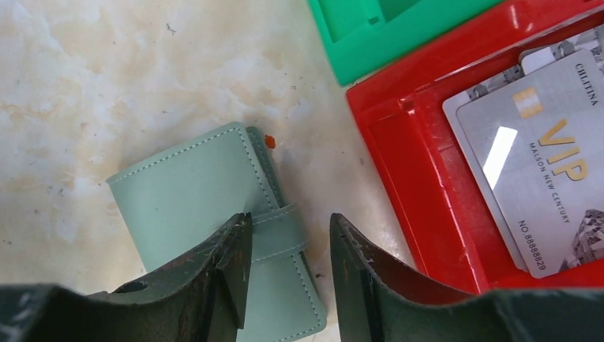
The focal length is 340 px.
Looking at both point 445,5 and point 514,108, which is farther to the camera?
point 514,108

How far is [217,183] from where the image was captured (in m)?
0.16

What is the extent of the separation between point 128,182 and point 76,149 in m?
0.04

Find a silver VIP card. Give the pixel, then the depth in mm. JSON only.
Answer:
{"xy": [547, 163], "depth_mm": 145}

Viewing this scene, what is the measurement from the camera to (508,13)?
80 mm

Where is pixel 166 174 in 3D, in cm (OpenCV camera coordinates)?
(-6.4, 0.2, 15.9)

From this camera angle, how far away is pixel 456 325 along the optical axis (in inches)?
1.57

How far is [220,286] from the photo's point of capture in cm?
8.7

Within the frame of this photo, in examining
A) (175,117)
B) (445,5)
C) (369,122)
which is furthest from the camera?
(175,117)

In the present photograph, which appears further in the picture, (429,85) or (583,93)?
(583,93)

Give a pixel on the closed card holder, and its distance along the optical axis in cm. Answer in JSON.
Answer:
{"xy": [192, 194], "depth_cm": 15.9}

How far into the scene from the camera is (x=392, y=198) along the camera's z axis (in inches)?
5.18

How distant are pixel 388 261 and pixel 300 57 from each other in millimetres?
107

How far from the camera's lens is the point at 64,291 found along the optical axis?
0.111ft

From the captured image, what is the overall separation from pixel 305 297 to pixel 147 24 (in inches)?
5.98

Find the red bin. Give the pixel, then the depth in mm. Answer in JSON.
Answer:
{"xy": [405, 167], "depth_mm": 123}

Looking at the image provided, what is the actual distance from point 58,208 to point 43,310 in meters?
0.18

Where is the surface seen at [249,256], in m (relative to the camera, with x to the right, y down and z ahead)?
(-0.021, 0.035, 0.139)

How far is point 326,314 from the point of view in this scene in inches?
6.29

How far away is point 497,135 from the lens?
0.481 feet

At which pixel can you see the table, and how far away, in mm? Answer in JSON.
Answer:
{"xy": [81, 76], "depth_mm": 173}
